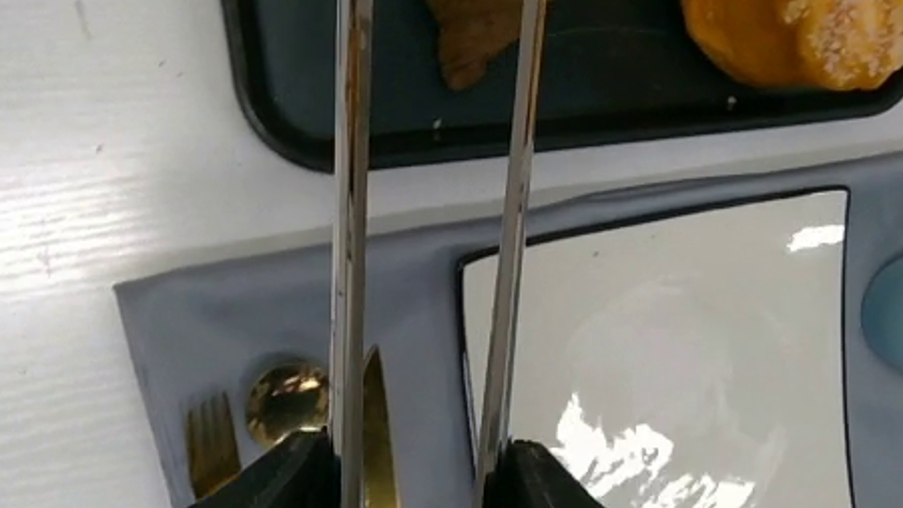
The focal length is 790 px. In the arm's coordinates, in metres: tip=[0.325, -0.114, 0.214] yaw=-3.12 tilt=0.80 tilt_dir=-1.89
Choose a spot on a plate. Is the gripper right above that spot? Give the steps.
Plate: pixel (685, 340)
Where the gripper would land: (281, 343)
Gap right in the image ≈ 0.197 m
Gap up in the image ≈ -0.003 m
Image right, in the arm's axes = (cos(yaw), sin(yaw)) = (cos(-3.12), sin(-3.12)) = (-1.000, -0.022)
Image up, in the arm's axes = (-sin(yaw), cos(yaw)) = (0.022, -1.000)
Move = gap right × image right + gap up × image up = 0.197 × (-1.000, -0.022) + (-0.003) × (0.022, -1.000) = (-0.197, -0.001) m
New position = tip + move = (0.325, -0.114) + (-0.197, -0.001) = (0.128, -0.115) m
Distance to move = √((-0.197)² + (-0.001)²) = 0.197 m
Lined up (within 0.02 m)? 0.197 ≥ 0.02, so no
